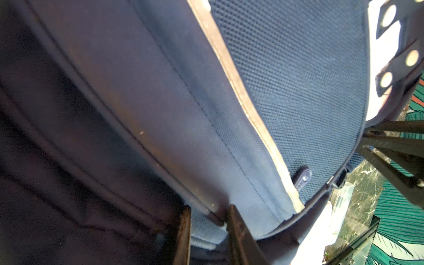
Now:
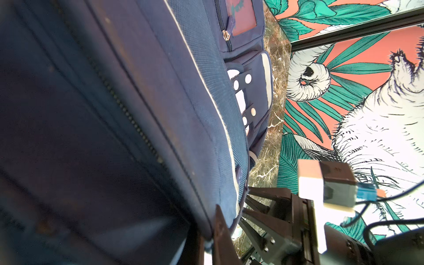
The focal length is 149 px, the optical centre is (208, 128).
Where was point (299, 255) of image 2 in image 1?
out of view
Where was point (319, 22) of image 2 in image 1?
out of view
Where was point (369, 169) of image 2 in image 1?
out of view
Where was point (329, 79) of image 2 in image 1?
out of view
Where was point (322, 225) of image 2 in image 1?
out of view
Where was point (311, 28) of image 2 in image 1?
out of view
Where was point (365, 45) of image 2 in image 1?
out of view
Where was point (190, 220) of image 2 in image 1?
moved
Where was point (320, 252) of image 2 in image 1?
out of view
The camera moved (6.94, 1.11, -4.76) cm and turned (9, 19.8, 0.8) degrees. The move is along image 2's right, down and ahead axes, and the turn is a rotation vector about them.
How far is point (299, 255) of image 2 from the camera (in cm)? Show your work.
In image 1: out of view, so can't triangulate
Depth by eye ≈ 16.7 cm
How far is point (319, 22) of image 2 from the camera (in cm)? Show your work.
In image 1: out of view, so can't triangulate
Depth by eye ≈ 54.2 cm
